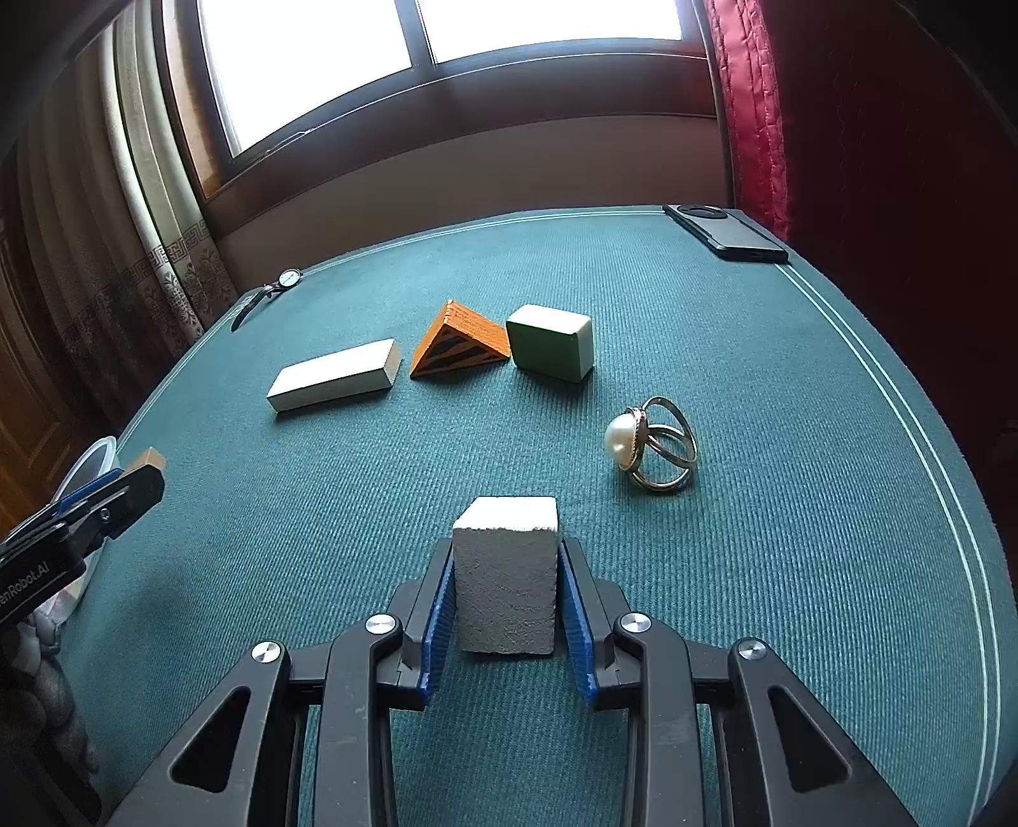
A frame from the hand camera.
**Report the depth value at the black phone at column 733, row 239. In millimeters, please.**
279 mm

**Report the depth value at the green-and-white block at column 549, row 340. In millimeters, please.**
180 mm

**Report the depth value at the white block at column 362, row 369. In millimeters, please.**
209 mm

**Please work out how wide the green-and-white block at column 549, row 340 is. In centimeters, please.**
4.4 cm

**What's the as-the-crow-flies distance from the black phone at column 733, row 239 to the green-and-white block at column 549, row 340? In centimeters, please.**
25.2 cm

